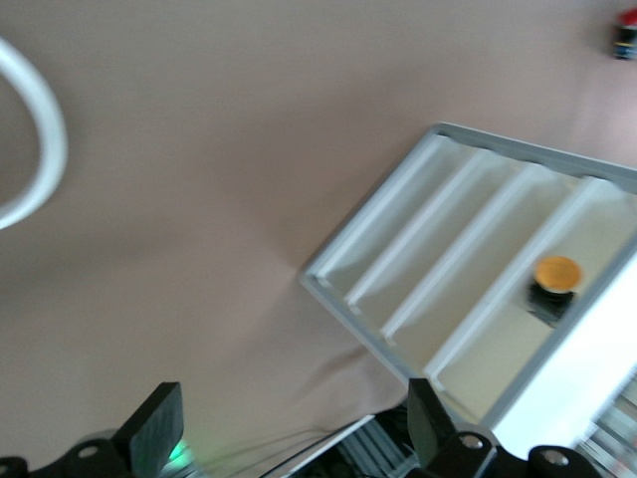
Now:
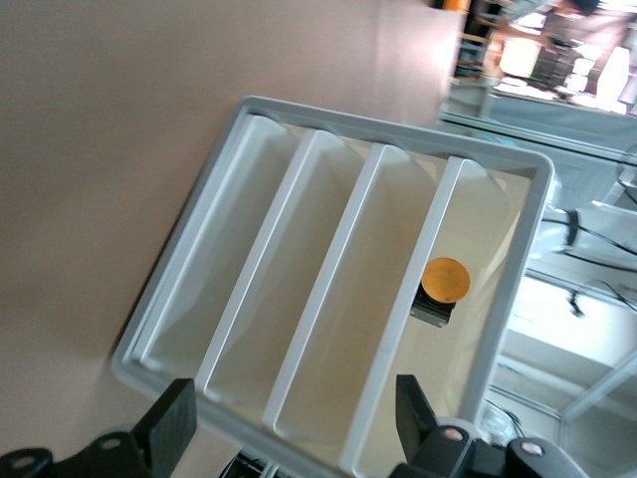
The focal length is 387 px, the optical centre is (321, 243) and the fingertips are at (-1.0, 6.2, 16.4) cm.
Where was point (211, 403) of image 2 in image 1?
[352, 314]
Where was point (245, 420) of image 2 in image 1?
[370, 328]
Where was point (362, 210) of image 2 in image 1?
[502, 213]
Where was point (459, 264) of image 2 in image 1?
[575, 263]
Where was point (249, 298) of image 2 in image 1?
[395, 263]
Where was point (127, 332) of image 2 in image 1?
[314, 258]
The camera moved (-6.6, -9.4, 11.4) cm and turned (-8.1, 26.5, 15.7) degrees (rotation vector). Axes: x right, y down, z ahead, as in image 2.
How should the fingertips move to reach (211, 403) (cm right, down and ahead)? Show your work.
In image 1: (352, 314)
Lens distortion: small
With the camera's turn undone = (352, 314) rotated by (8.1, -26.5, -15.7) degrees = (180, 275)
Parallax in y = 275 - 403 = -128 px
Pixels from centre = 275 - 243 = 32 px
Depth = (focal length * move down - pixels from centre * move ahead) / parallax = (387 * (-9.4) - 32 * 11.4) / (-128) = (-3637.8 - 364.8) / (-128) = -4002.6 / (-128) = 31.3 cm
Right of the camera ~ -9.0 cm
Down from the camera ~ 13.0 cm
From the fingertips = (right, down, depth) - fingertips = (-9.0, 13.0, 31.3) - (-1.0, 6.2, 16.4) = (-8.0, 6.8, 14.9) cm
Between the fingers? no
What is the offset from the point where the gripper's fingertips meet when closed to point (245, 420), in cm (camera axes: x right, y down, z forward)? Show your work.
In image 1: (370, 328)
Lens distortion: small
With the camera's turn undone = (370, 328) rotated by (8.1, -26.5, -15.7) degrees = (203, 282)
Parallax in y = 282 - 420 = -138 px
Pixels from centre = 282 - 243 = 39 px
Depth = (focal length * move down - pixels from centre * move ahead) / parallax = (387 * (-9.4) - 39 * 11.4) / (-138) = (-3637.8 - 444.6) / (-138) = -4082.4 / (-138) = 29.6 cm
Right of the camera ~ -5.9 cm
Down from the camera ~ 13.7 cm
From the fingertips = (right, down, depth) - fingertips = (-5.9, 13.7, 29.6) - (-1.0, 6.2, 16.4) = (-4.9, 7.5, 13.2) cm
Between the fingers? no
